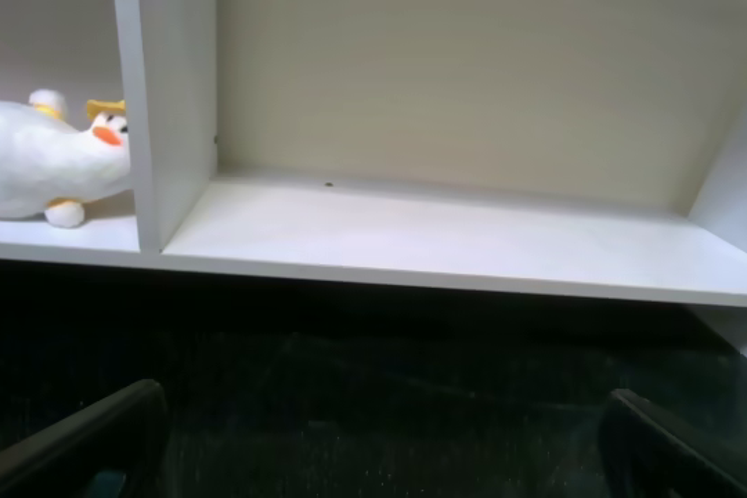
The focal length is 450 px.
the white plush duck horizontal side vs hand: Left.
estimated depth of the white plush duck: 0.291 m.
